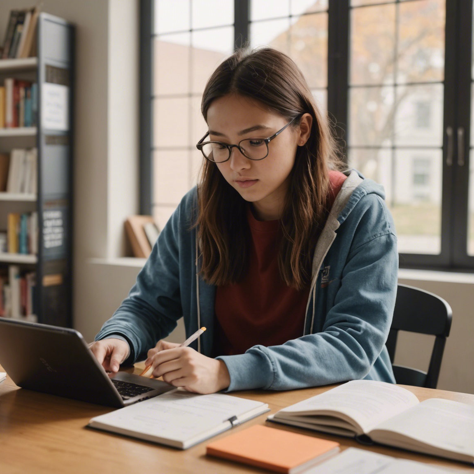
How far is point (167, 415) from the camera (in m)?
1.14
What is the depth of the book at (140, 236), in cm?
372.5
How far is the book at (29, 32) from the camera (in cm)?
358.2
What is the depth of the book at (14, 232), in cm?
368.2
